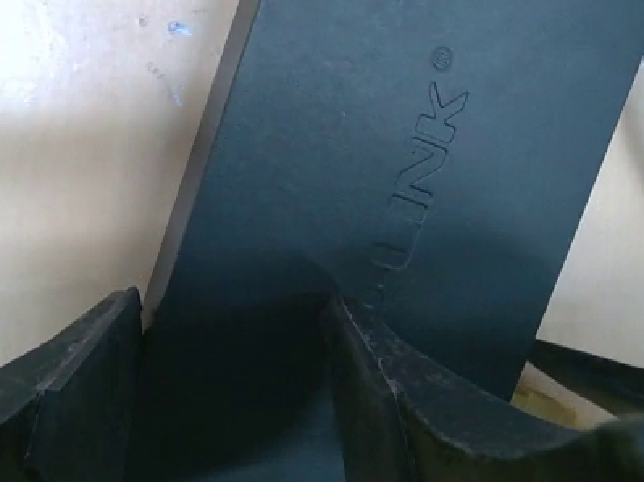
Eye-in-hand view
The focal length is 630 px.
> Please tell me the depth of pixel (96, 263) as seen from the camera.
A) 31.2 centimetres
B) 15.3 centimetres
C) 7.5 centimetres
B) 15.3 centimetres
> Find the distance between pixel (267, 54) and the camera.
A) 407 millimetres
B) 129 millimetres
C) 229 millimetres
B) 129 millimetres
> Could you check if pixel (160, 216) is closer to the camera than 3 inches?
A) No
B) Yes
A) No
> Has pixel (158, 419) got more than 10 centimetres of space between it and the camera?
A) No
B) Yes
B) Yes
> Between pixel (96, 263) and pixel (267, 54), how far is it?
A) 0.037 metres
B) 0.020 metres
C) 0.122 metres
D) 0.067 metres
D) 0.067 metres
